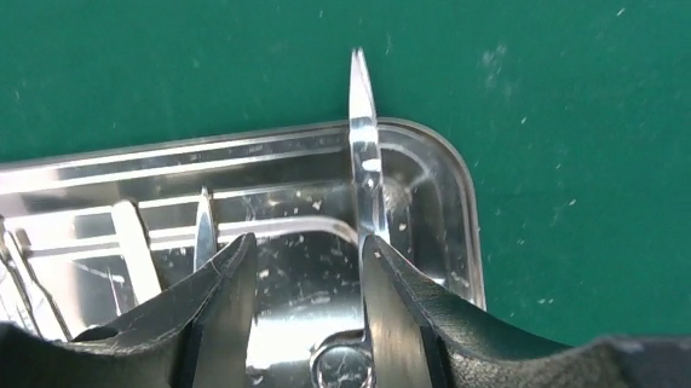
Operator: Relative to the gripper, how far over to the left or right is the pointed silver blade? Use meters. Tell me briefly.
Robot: 0.019 meters to the right, approximately.
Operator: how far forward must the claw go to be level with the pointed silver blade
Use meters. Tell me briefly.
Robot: Around 0.049 meters forward.
